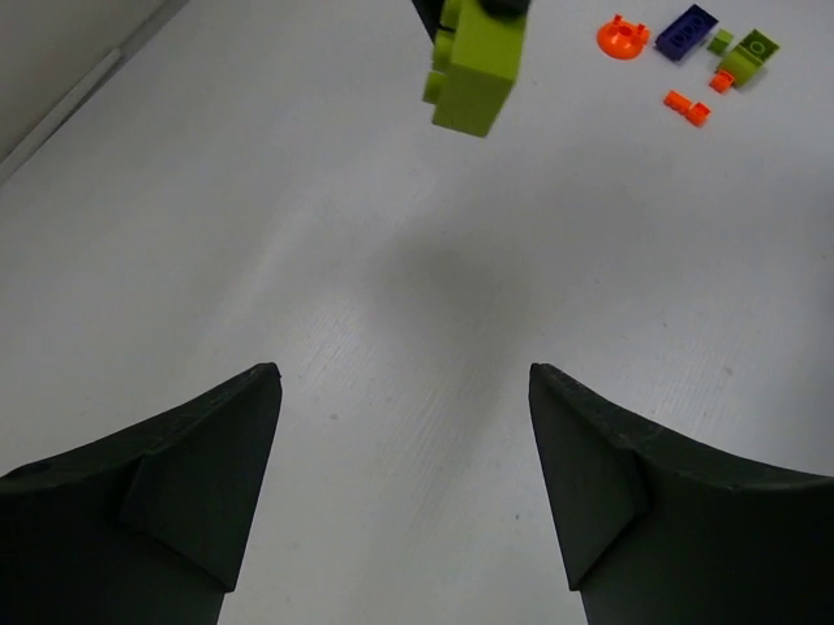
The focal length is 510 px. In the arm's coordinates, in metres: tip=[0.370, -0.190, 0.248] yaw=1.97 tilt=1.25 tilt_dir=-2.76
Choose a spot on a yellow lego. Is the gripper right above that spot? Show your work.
Yellow lego: at (476, 59)
Where the gripper would land: (398, 453)
Error right in the picture ≈ 0.020 m
Error up in the picture ≈ 0.077 m
Picture right, in the arm's axes = (cos(yaw), sin(yaw)) = (cos(1.97), sin(1.97)) = (-0.389, 0.921)
Picture up, in the arm's axes = (-sin(yaw), cos(yaw)) = (-0.921, -0.389)
Move = error right × picture right + error up × picture up = 0.020 × (-0.389, 0.921) + 0.077 × (-0.921, -0.389) = (-0.079, -0.012) m
Goal = tip + move = (0.370, -0.190) + (-0.079, -0.012) = (0.291, -0.202) m
Distance to move = √((-0.079)² + (-0.012)²) = 0.080 m
Lined up (within 0.02 m)? 0.080 ≥ 0.02, so no
